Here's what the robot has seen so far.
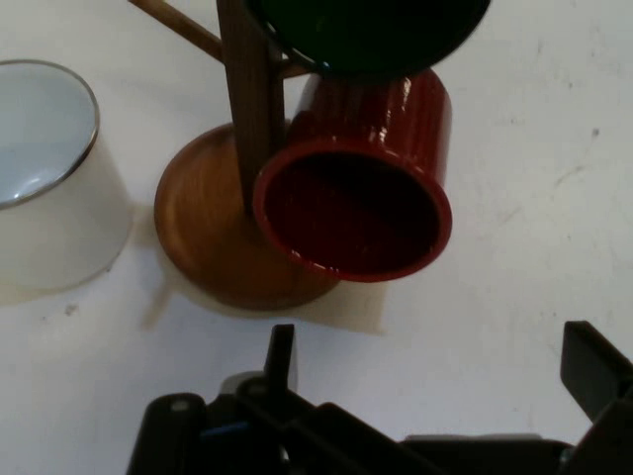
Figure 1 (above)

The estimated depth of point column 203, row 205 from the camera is 407 mm.
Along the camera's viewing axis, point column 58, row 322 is 376 mm out.
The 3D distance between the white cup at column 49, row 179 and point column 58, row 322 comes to 104 mm.
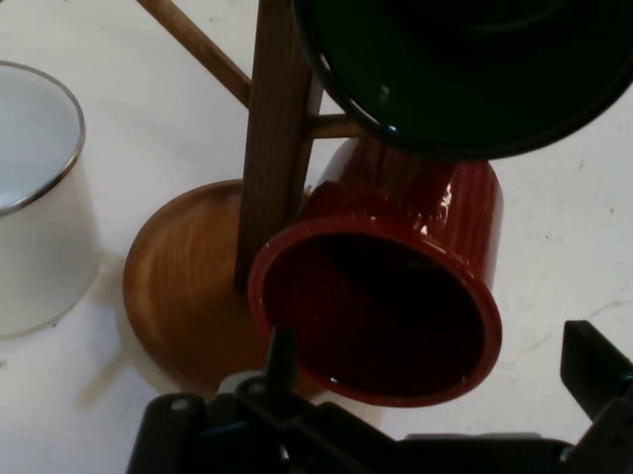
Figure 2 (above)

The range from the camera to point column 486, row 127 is 178 mm.
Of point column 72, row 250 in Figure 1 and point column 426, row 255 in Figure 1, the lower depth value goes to point column 426, row 255 in Figure 1.
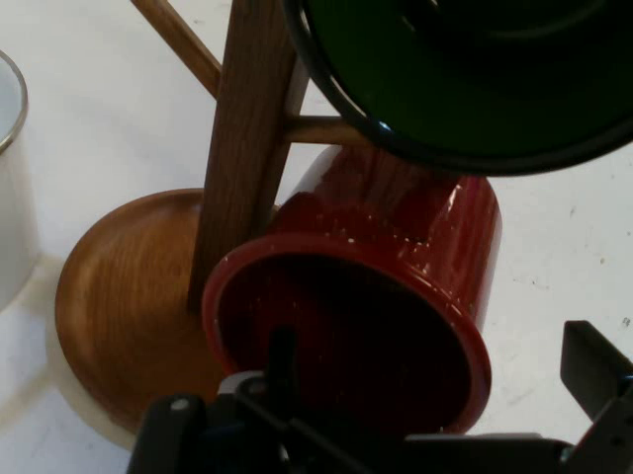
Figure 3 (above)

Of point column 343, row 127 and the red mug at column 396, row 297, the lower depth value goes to point column 343, row 127.
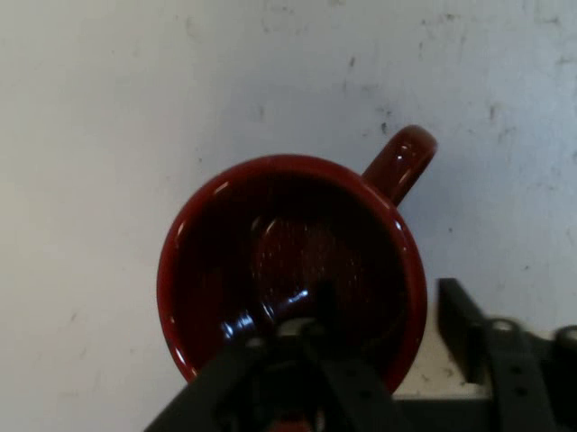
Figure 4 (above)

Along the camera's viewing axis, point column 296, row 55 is 278 mm out.
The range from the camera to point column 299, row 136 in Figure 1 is 281 mm.
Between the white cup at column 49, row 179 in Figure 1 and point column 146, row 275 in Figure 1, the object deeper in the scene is point column 146, row 275 in Figure 1.
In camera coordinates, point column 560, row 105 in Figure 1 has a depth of 475 mm.
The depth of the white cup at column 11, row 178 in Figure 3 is 248 mm.
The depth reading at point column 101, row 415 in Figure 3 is 270 mm.
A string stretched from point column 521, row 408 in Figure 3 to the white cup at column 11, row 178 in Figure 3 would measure 271 mm.
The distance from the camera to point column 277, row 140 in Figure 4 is 282 mm.
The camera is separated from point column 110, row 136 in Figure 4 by 309 mm.
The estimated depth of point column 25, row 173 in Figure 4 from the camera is 325 mm.
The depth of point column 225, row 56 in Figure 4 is 291 mm.
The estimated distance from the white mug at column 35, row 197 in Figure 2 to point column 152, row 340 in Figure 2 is 94 mm.
